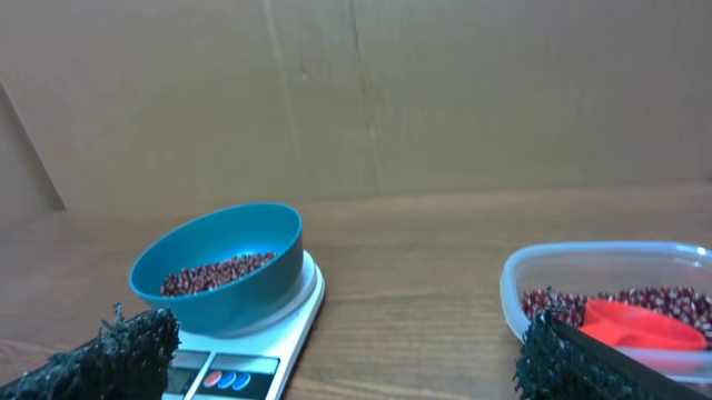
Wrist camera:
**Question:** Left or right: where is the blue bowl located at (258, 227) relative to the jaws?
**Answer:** Left.

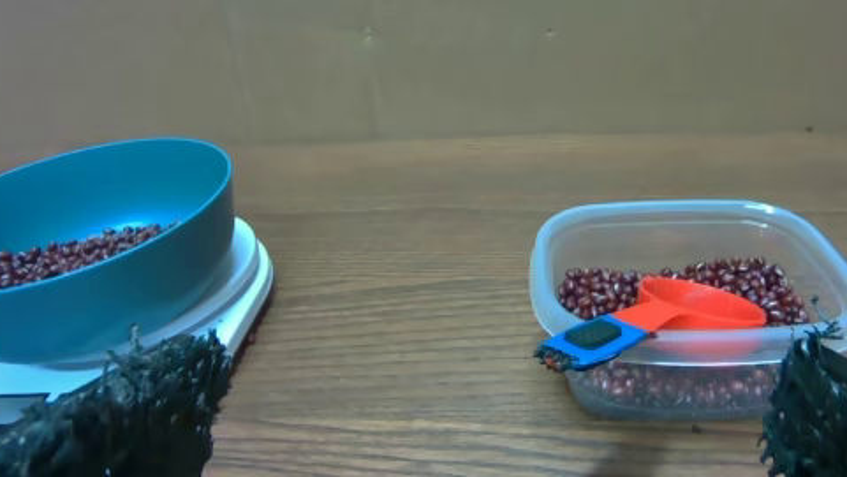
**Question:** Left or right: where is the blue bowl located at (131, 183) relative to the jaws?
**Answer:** Left.

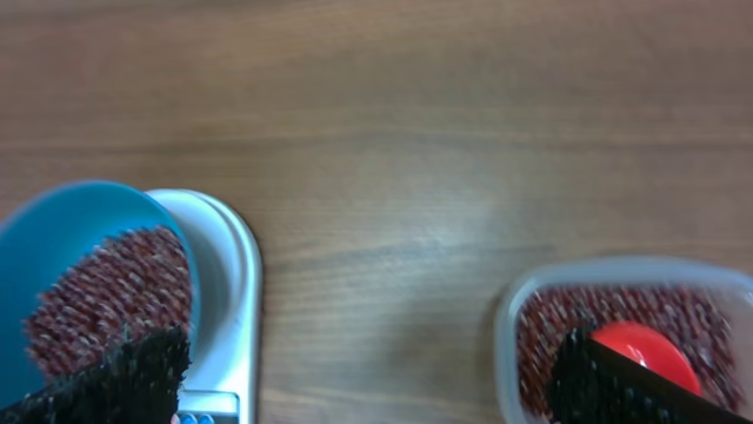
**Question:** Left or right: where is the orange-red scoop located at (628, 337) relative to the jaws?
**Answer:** Right.

